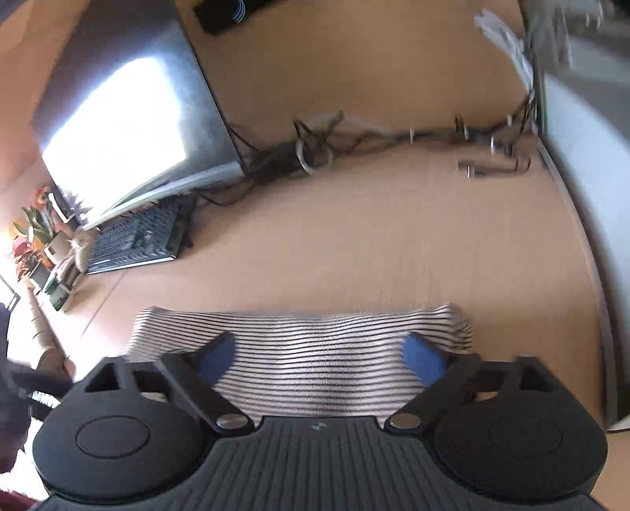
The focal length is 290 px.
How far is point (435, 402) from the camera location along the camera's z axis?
0.203 ft

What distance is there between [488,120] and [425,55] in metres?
0.130

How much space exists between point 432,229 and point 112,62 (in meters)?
0.490

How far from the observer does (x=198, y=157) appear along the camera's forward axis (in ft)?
1.149

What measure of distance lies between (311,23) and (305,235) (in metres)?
0.322

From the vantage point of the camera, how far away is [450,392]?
67mm

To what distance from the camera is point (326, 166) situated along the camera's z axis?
461mm

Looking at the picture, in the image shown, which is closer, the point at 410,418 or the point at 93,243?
the point at 410,418

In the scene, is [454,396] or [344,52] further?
[344,52]

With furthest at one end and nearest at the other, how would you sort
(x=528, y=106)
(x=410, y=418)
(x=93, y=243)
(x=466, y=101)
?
1. (x=93, y=243)
2. (x=466, y=101)
3. (x=528, y=106)
4. (x=410, y=418)

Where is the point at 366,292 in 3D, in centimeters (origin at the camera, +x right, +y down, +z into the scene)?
(4.2, 1.9, 26.2)

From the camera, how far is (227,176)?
35.4cm

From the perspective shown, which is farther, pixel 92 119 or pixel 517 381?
pixel 92 119

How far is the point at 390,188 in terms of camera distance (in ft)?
1.176

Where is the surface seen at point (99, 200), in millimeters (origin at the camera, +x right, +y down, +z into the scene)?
(-500, -160, 521)

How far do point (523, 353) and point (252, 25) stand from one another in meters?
0.545

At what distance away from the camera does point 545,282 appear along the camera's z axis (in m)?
0.191

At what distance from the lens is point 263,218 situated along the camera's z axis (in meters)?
0.424

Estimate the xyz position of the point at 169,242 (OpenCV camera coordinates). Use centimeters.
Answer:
(-24.9, -4.7, 44.6)

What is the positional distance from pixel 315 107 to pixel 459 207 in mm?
292

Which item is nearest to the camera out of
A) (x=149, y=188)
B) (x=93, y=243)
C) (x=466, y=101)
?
(x=466, y=101)

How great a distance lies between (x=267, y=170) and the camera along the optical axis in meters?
0.492

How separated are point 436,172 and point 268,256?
0.782ft
